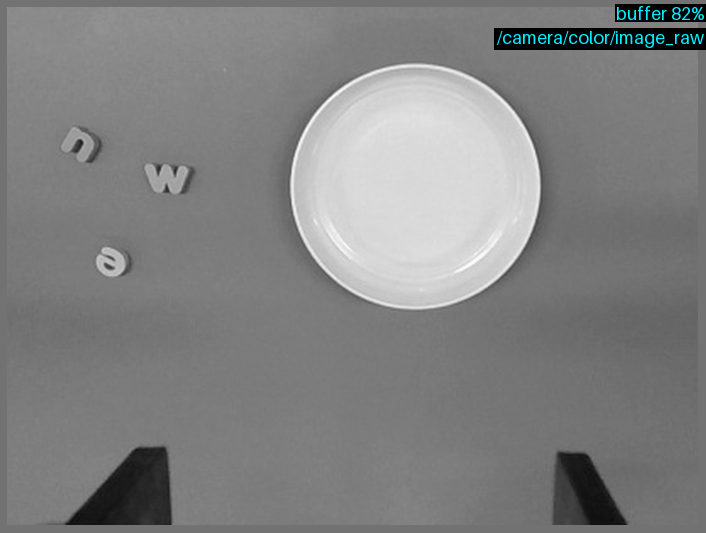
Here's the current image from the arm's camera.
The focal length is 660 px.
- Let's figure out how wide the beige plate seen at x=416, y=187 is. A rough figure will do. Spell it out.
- Twenty centimetres
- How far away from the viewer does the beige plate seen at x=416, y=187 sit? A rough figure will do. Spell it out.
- Fifty-four centimetres
